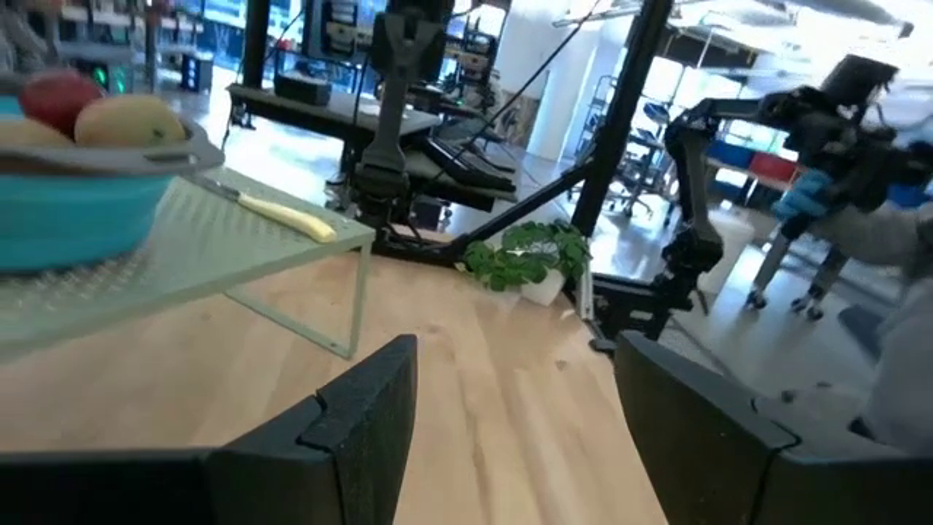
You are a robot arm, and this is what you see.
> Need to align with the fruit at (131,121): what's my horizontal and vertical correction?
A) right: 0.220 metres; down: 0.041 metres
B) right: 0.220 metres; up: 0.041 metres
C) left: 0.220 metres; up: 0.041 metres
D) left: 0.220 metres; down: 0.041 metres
C
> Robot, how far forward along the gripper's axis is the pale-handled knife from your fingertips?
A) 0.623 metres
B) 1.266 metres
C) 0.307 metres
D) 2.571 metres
C
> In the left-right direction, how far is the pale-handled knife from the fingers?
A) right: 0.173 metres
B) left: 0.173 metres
B
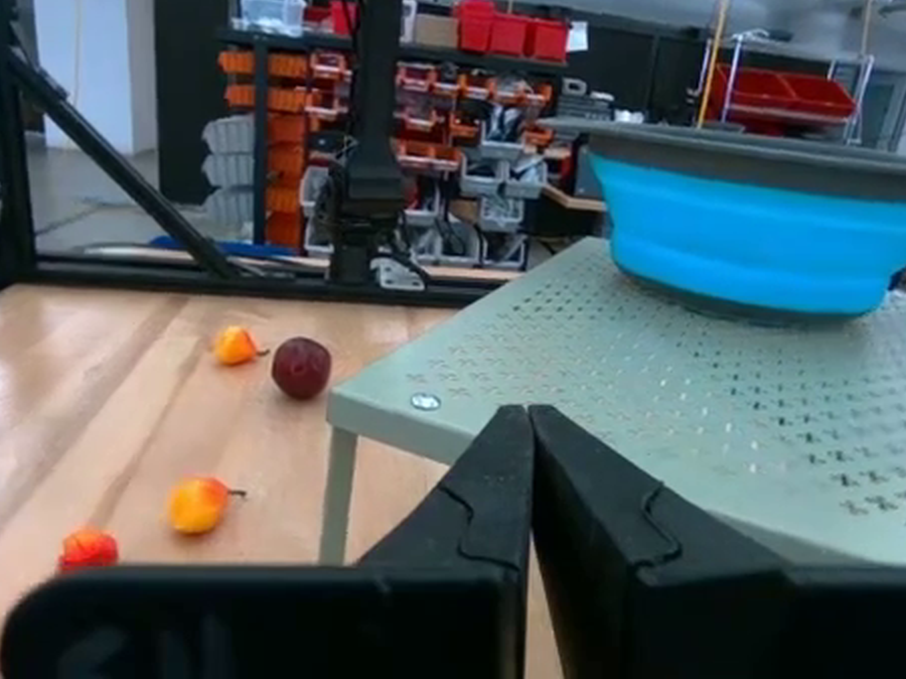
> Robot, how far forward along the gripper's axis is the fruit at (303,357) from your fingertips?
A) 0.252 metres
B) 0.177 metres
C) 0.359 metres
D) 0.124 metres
C
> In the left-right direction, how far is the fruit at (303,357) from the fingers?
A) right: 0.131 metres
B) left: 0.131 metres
B
